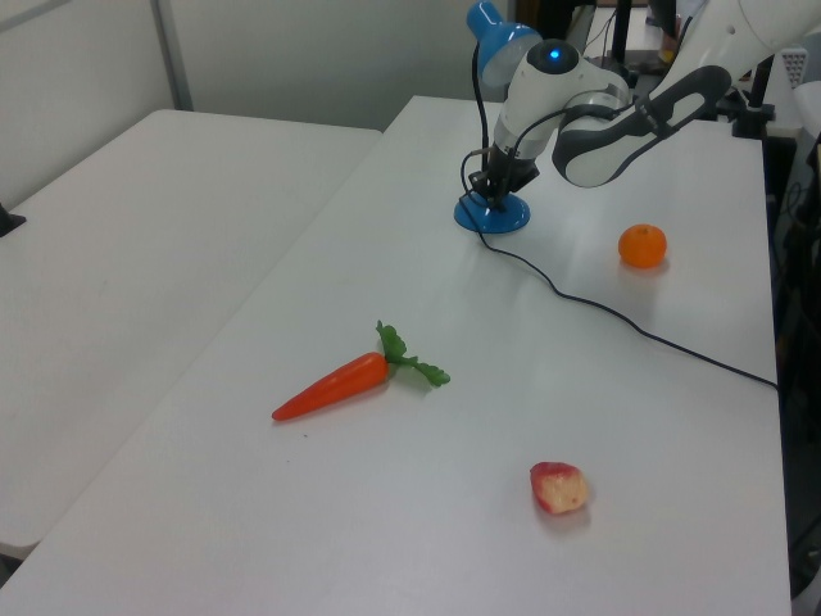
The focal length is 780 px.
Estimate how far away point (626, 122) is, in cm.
102.7
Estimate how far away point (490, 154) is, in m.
1.269
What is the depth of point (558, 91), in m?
1.090
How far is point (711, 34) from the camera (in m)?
0.950
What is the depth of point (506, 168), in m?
1.253
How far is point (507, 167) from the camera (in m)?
1.250
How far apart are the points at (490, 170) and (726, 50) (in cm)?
42.5
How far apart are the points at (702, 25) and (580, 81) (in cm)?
18.2
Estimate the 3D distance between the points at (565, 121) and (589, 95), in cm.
4.8
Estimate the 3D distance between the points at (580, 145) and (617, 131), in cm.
5.4
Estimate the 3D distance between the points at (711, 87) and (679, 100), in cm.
4.0
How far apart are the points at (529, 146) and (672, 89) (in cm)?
25.7
